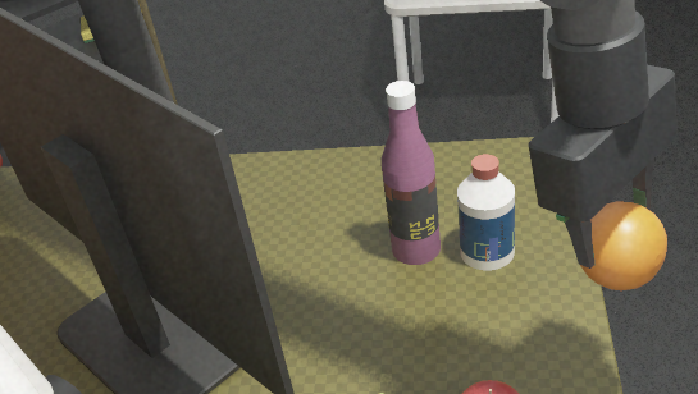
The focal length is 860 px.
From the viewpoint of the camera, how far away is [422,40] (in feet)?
9.160

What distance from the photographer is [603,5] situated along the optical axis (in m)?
0.589

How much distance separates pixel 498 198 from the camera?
37.33 inches

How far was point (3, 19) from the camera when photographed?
0.779m

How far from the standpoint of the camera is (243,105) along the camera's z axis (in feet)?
8.610

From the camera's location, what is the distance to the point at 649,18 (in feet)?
8.926

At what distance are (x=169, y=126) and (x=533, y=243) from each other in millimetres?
543

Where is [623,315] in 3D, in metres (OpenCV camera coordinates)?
(0.582, 0.252, 1.807)

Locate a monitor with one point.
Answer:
(126, 211)

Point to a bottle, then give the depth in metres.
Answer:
[409,181], 0.947 metres

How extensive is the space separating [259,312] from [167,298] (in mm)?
205

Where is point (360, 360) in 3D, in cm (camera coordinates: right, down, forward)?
(1.3, 17.8, 92.8)

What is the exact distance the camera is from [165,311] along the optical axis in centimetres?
100.8

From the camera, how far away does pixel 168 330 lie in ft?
3.227
